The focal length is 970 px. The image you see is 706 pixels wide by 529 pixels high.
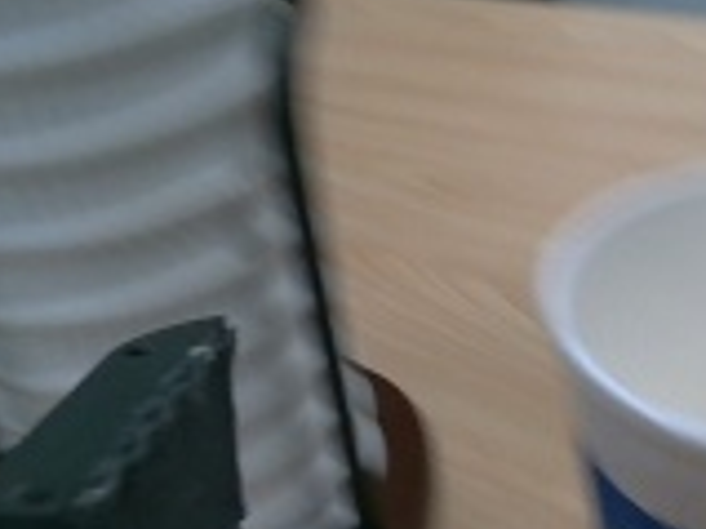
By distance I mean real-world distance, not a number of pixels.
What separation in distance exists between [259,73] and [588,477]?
3.49 inches

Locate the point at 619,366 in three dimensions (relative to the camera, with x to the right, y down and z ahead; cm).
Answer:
(4.8, 1.8, 16.7)

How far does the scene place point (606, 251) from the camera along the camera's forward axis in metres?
0.165

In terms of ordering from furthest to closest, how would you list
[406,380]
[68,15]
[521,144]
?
[521,144], [406,380], [68,15]

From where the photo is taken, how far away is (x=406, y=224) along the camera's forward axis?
0.365 meters

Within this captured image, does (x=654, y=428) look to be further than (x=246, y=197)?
No

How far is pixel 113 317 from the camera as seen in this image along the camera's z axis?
17.3 cm

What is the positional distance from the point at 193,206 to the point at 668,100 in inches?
12.26

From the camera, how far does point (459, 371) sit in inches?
11.22

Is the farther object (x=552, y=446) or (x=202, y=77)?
(x=552, y=446)

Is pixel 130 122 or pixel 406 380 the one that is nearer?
pixel 130 122

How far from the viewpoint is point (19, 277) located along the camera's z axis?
0.171 meters

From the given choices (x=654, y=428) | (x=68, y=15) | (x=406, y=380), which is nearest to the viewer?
(x=654, y=428)

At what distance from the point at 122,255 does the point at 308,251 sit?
0.103ft

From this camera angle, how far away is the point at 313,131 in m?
0.456

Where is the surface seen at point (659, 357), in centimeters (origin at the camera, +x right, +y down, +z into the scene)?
(5.7, 1.7, 17.3)

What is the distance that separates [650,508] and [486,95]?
34.2 cm

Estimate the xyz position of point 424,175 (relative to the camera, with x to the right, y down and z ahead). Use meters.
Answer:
(0.030, -0.036, 0.399)

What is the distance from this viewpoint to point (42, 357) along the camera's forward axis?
179 mm

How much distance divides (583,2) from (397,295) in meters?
1.743

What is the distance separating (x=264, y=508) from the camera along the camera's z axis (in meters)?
0.204

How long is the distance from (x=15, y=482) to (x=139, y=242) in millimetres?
102

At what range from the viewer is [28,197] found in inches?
6.42
